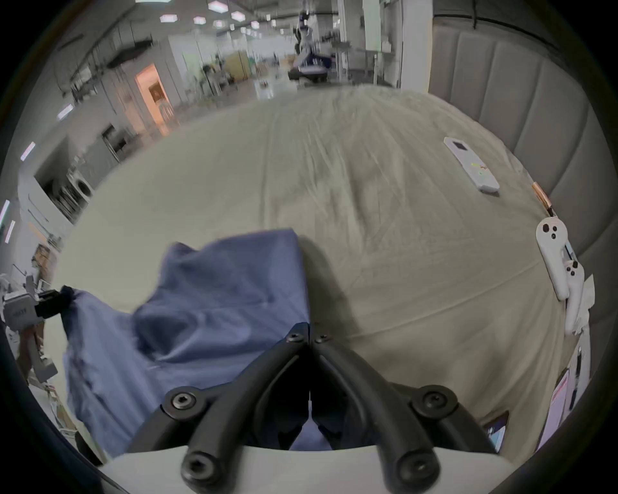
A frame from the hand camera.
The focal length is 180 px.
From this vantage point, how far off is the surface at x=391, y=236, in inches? 7 inches
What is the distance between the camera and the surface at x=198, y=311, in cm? 15 centimetres
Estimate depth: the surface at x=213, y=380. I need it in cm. 11 centimetres
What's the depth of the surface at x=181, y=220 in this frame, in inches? 9 inches
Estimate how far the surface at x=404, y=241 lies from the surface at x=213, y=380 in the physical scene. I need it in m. 0.22 metres
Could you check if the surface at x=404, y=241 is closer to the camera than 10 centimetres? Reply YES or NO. NO
